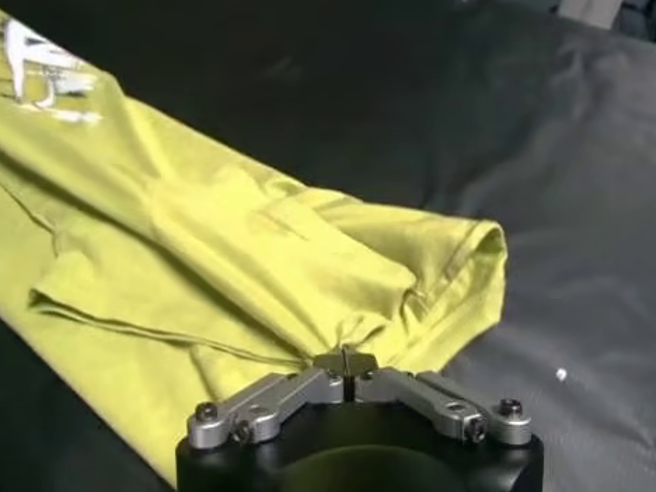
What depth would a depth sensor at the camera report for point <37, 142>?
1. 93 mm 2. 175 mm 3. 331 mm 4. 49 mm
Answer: 3.
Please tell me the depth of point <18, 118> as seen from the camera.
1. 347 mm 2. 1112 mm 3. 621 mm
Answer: 1.
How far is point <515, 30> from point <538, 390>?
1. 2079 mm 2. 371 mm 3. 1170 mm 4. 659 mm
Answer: 2.
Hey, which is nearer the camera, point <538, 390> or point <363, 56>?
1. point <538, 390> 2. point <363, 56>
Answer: 1.
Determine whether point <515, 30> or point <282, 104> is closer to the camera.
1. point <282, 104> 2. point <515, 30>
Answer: 1.
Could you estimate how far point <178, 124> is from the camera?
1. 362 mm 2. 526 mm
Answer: 1.
